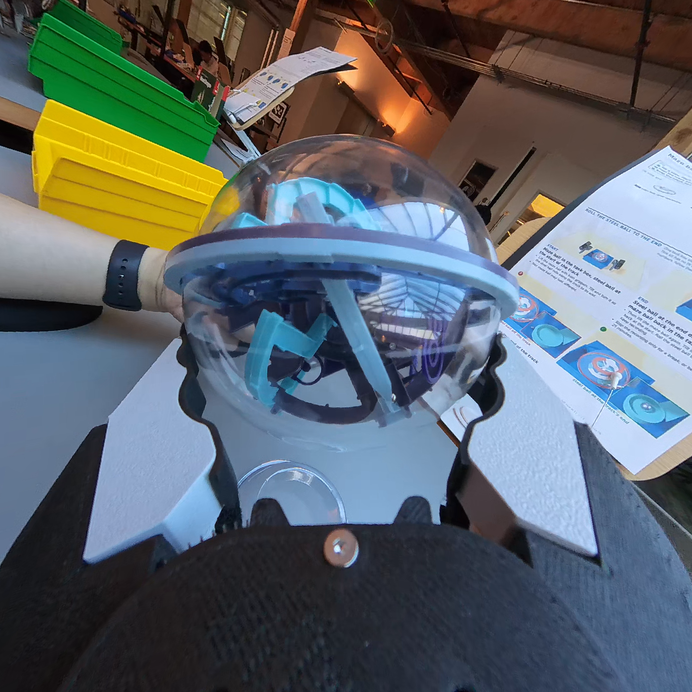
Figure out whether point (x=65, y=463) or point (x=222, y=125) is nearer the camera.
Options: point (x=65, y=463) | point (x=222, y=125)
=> point (x=65, y=463)
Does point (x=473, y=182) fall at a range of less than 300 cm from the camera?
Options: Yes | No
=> No
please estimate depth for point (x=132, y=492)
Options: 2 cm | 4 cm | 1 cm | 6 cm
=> 6 cm
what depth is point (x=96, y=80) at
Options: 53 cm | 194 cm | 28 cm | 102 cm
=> 53 cm
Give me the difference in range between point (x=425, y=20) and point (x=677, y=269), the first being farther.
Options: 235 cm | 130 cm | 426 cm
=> 426 cm
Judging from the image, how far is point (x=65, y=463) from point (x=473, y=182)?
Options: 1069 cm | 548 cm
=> 548 cm
